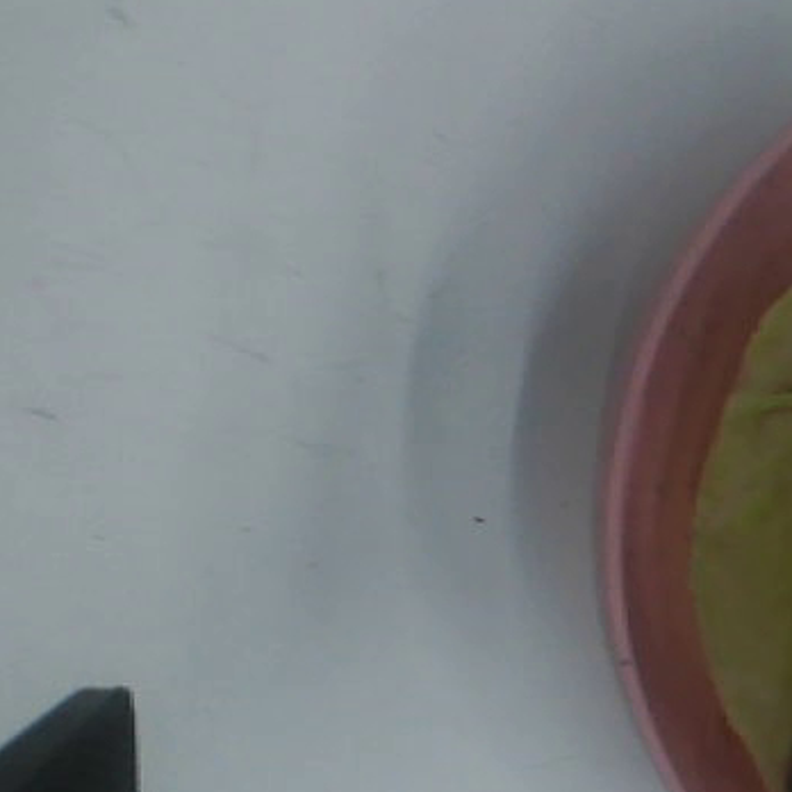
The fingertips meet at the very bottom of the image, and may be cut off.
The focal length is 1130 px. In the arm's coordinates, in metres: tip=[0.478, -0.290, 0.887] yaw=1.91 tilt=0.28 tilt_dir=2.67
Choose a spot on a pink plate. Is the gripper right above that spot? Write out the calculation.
Pink plate: at (652, 540)
Where the gripper would land: (329, 512)
Error right in the image: about 0.069 m
Error up in the image: about -0.005 m
Image right, in the arm's axes = (cos(yaw), sin(yaw)) = (cos(1.91), sin(1.91)) = (-0.333, 0.943)
Image up, in the arm's axes = (-sin(yaw), cos(yaw)) = (-0.943, -0.333)
Move = error right * image right + error up * image up = 0.069 * (-0.333, 0.943) + (-0.005) * (-0.943, -0.333) = (-0.018, 0.067) m
Goal = tip + move = (0.478, -0.290) + (-0.018, 0.067) = (0.460, -0.223) m
Distance to move = sqrt((-0.018)^2 + 0.067^2) = 0.069 m
Lined up (within 0.02 m)? 0.069 >= 0.02, so no
